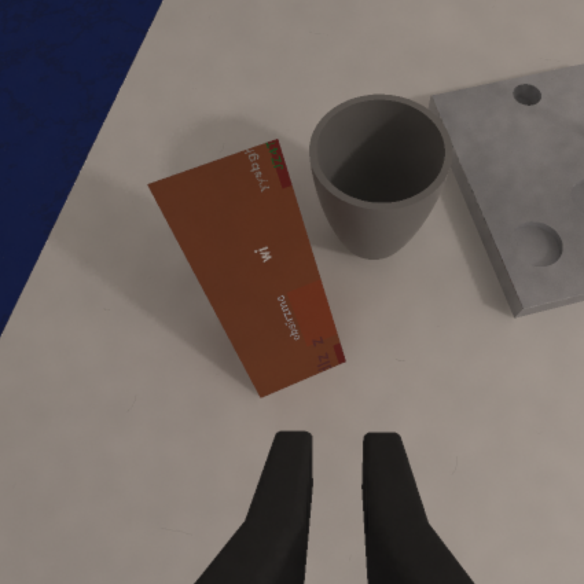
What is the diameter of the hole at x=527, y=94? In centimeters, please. 2.3
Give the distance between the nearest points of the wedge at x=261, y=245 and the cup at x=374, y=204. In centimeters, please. 1.9
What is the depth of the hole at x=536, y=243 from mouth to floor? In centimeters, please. 0.6
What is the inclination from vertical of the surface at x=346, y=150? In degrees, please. 7
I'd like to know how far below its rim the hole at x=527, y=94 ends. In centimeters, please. 1.5
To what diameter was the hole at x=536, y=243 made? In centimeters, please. 3.6
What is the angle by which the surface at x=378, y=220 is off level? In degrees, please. 87
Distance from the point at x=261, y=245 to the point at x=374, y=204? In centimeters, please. 6.5
